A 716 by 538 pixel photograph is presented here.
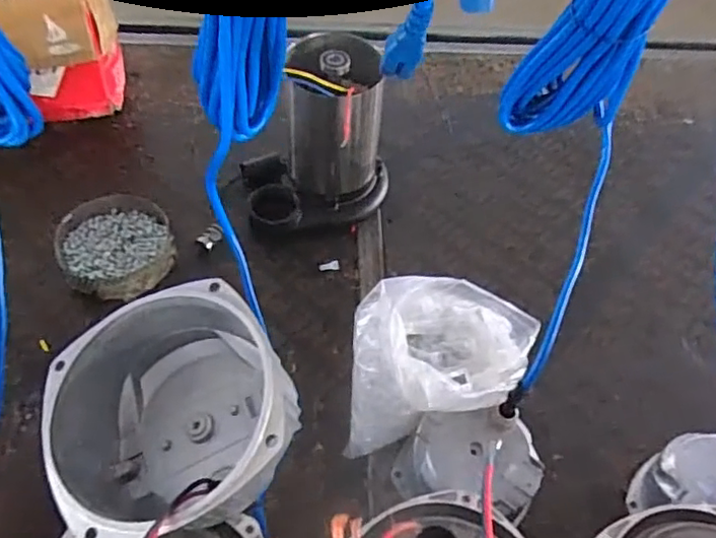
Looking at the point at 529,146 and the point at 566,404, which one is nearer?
the point at 566,404

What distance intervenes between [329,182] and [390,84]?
0.330 meters

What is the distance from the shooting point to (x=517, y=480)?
0.562m

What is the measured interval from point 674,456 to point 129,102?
91.9cm

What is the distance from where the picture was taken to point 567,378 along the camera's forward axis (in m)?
0.707

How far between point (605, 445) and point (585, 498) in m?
0.072

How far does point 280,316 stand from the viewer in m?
0.737

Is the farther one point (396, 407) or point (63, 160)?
point (63, 160)

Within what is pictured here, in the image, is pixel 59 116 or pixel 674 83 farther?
pixel 674 83

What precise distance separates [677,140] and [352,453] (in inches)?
32.15

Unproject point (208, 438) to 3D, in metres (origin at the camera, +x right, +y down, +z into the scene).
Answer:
(-0.095, 0.107, 0.384)

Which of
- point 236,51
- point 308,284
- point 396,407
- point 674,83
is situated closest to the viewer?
point 236,51

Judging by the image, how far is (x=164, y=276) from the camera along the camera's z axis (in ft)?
2.503

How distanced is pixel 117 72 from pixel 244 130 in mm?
600

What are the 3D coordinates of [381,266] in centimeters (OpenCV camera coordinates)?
(3.2, -0.3, 80.1)

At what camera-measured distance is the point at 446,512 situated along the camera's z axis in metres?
0.376

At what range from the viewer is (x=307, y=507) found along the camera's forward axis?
58.7cm

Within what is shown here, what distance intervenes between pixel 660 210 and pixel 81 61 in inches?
35.51

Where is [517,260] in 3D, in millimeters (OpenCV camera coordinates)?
(222, -12, 840)

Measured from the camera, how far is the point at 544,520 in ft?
1.963

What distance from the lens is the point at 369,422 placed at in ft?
2.044

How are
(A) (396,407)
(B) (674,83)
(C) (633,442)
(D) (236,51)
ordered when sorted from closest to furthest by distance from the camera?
(D) (236,51)
(A) (396,407)
(C) (633,442)
(B) (674,83)

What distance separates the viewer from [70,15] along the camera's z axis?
0.840 metres
